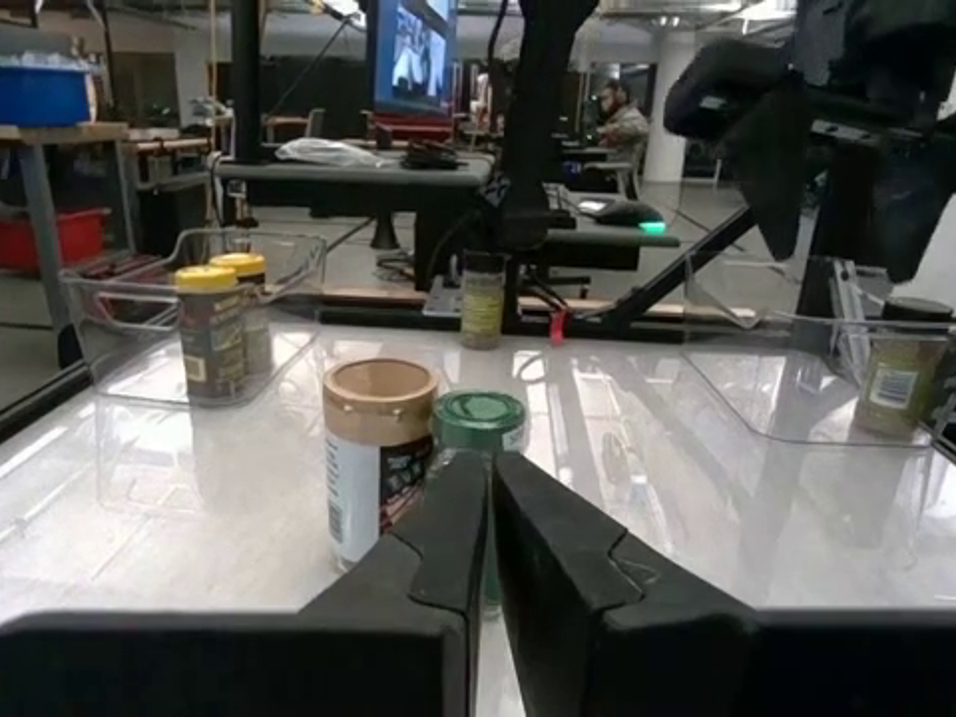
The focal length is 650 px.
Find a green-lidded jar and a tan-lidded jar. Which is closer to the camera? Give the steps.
Green-lidded jar: at (478, 417), depth ~ 28.9 cm
Tan-lidded jar: at (377, 389), depth ~ 32.2 cm
Comparison: 28.9 < 32.2
Answer: green-lidded jar
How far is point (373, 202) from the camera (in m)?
1.13
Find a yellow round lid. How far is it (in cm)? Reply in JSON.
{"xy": [196, 277], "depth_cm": 52.4}
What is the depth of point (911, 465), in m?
0.49
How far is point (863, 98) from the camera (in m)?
0.33
